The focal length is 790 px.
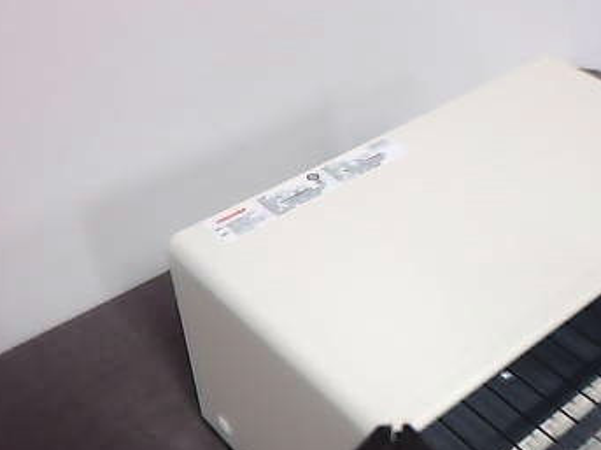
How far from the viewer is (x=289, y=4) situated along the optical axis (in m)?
0.708

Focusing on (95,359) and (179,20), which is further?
(95,359)

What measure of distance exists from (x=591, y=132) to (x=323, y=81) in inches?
11.66

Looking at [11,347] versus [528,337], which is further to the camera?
[11,347]

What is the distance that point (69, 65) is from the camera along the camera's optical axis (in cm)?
61.4

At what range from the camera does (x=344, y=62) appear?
0.782 metres

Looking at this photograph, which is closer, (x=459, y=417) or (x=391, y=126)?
(x=459, y=417)

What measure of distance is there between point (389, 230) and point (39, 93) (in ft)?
0.946

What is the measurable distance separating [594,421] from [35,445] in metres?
0.425

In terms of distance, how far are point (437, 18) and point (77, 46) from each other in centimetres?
38.3

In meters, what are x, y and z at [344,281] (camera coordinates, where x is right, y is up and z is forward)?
(0.025, -0.032, 0.452)

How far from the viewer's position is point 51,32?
0.595 m

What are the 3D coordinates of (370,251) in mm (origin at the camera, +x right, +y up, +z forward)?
(41, -15, 470)

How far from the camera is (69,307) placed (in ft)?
2.397

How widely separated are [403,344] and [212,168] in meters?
0.380

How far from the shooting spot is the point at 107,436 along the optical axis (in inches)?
24.84

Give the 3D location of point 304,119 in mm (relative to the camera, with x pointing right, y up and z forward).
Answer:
(4, 102, 787)

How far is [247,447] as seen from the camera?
1.795ft

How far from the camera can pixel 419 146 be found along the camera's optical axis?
552 mm

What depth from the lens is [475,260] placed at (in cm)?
45.9

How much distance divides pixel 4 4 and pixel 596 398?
49.8 cm

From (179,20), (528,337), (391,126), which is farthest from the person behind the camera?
(391,126)

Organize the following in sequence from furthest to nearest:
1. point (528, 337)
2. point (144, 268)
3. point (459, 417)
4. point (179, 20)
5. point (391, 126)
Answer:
point (391, 126), point (144, 268), point (179, 20), point (459, 417), point (528, 337)
